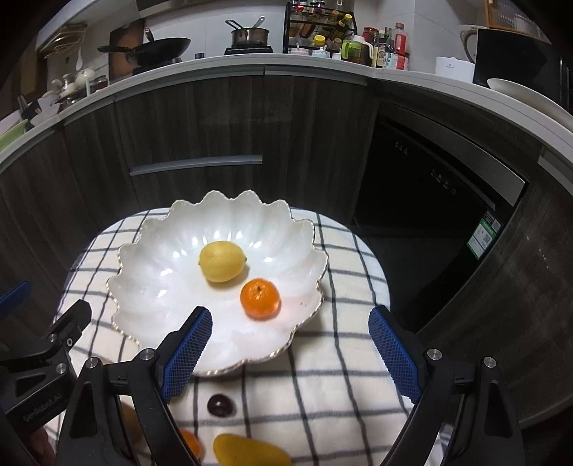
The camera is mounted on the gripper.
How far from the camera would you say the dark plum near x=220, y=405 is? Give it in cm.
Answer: 17.0 centimeters
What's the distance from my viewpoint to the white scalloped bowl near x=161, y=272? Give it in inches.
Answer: 11.6 inches
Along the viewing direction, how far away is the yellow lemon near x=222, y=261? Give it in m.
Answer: 0.270 meters
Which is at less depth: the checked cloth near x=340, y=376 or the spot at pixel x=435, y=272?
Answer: The checked cloth near x=340, y=376
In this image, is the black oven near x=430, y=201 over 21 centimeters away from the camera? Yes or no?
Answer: Yes
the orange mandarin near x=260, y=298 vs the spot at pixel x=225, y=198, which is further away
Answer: The spot at pixel x=225, y=198
